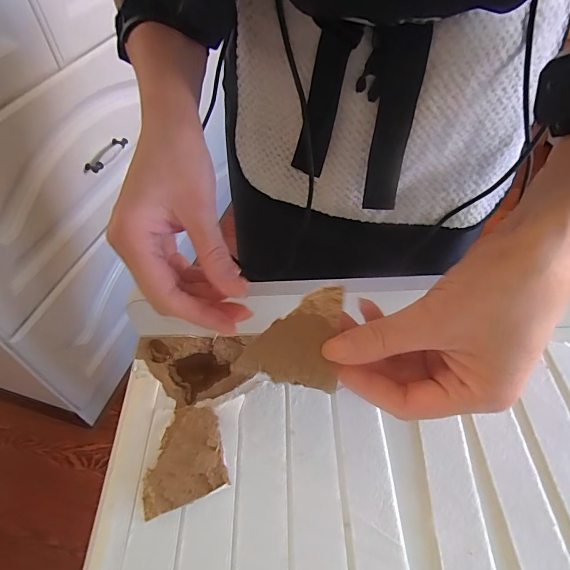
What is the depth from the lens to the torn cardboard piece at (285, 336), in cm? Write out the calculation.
Opposite edges: (233, 366), (336, 366)
True span across the line of sight ~ 5.7 cm
Apparent span = 336 - 233 = 103 px
Focal length ~ 400 px
Depth = focal length * true span / apparent span = 400 * 5.7 / 103 = 22.1 cm
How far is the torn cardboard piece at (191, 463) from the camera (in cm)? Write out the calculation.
Opposite edges: (185, 406), (185, 505)
True span across the line of sight ~ 6.2 cm
Apparent span = 505 - 406 = 99 px
Depth = focal length * true span / apparent span = 400 * 6.2 / 99 = 25.1 cm
